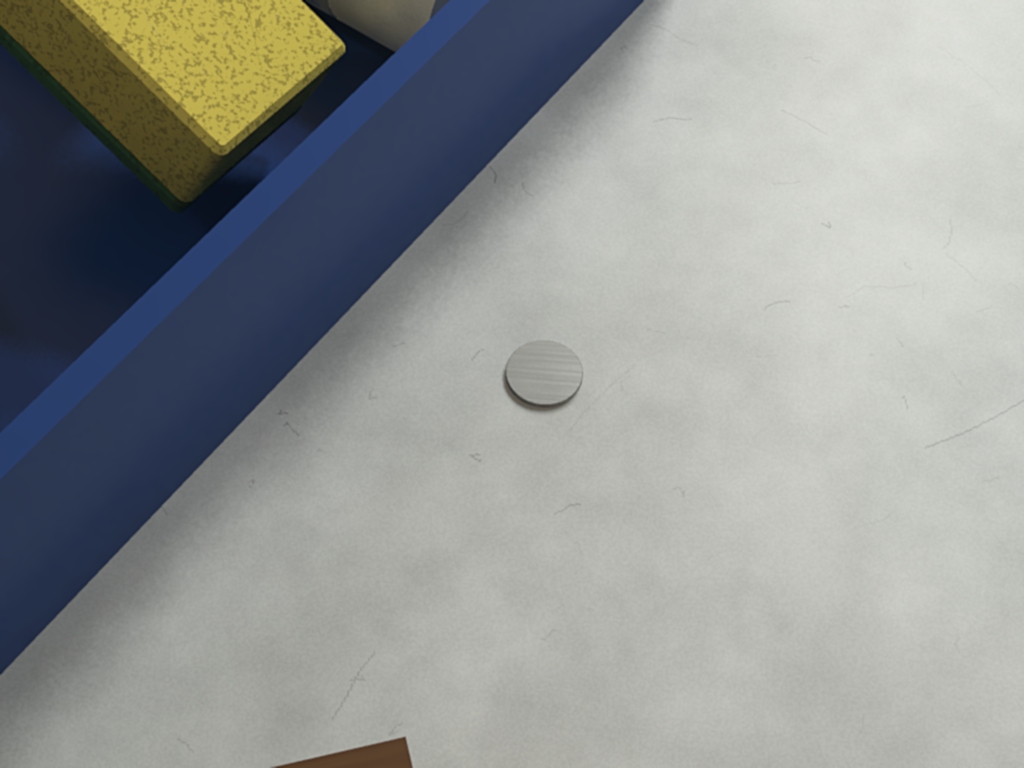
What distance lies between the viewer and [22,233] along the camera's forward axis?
55.3cm

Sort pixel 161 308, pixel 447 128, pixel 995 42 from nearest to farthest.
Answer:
1. pixel 161 308
2. pixel 447 128
3. pixel 995 42

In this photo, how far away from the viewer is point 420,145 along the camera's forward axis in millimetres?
525

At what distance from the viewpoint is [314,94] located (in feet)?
1.924

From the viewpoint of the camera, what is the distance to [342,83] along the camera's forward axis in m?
0.589

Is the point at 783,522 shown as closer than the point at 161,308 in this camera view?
No

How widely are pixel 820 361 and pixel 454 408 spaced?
0.368 ft

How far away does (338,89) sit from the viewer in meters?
0.588

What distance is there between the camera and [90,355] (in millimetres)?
444

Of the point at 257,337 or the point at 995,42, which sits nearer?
the point at 257,337

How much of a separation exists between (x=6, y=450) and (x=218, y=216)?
15.0 cm

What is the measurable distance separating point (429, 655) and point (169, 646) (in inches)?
2.79

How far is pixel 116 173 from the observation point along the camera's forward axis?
567mm

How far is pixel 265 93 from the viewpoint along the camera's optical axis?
1.671 ft

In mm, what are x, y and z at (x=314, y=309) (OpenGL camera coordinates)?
(-58, 22, -523)

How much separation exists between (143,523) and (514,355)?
4.72 inches

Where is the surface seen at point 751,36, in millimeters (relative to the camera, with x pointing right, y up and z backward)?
(82, 119, -610)
